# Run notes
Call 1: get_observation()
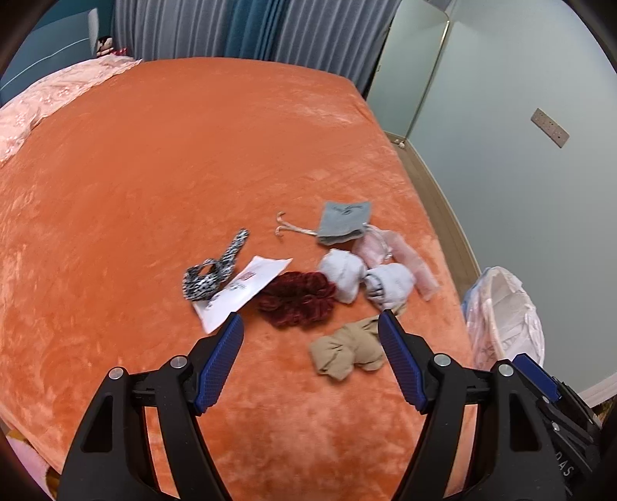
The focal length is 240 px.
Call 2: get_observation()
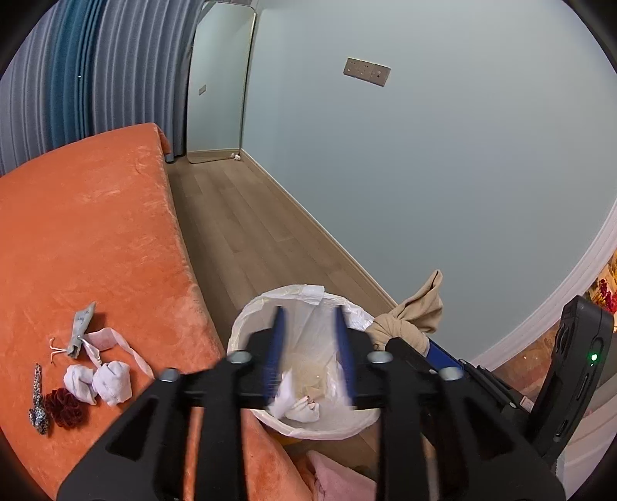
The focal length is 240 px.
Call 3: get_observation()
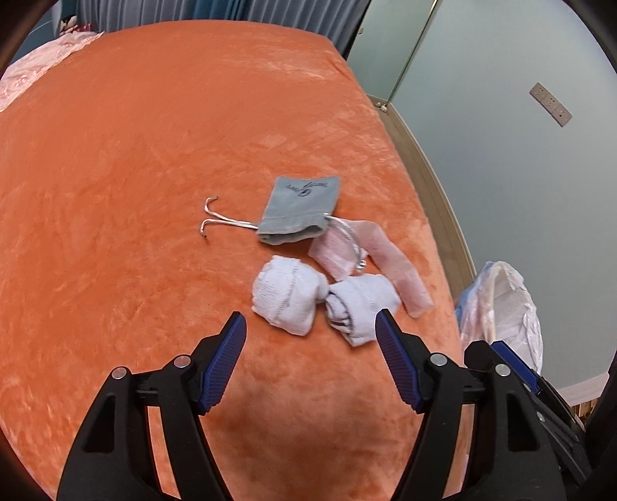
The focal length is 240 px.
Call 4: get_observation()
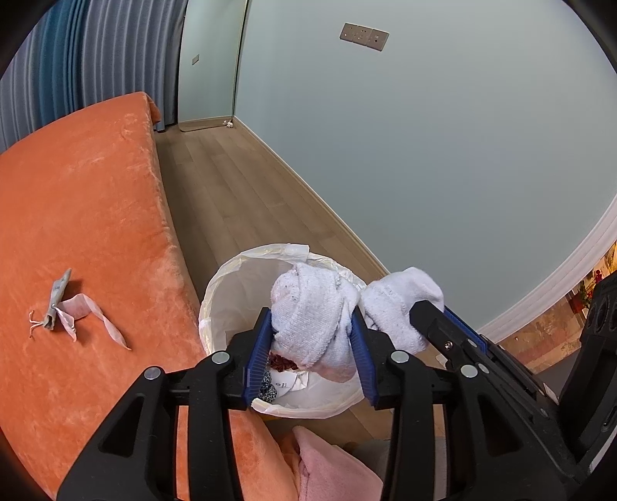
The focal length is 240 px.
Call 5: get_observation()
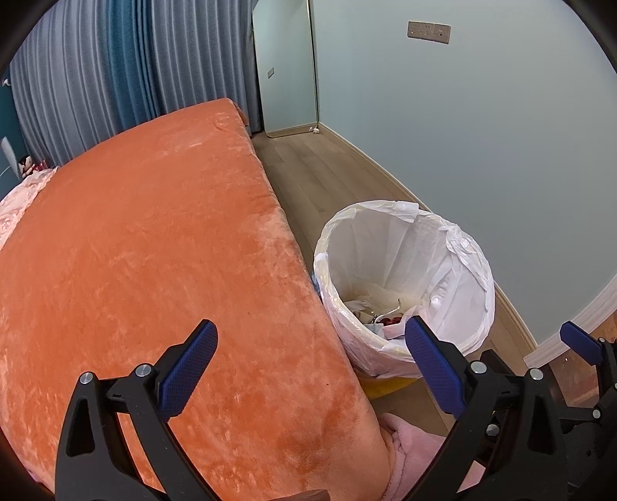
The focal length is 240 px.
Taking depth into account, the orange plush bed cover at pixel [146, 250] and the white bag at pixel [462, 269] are 508 millimeters apart.
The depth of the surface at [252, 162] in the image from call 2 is 1773 millimeters.
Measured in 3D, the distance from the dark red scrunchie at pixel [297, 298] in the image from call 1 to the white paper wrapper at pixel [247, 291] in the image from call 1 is 55 millimeters.
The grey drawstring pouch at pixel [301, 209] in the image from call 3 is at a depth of 222 millimeters.
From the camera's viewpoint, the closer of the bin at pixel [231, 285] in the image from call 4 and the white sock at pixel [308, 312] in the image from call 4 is the white sock.
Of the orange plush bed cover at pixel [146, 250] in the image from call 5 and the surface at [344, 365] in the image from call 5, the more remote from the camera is the orange plush bed cover at pixel [146, 250] in the image from call 5.
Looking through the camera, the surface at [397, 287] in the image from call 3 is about 234 millimeters away.
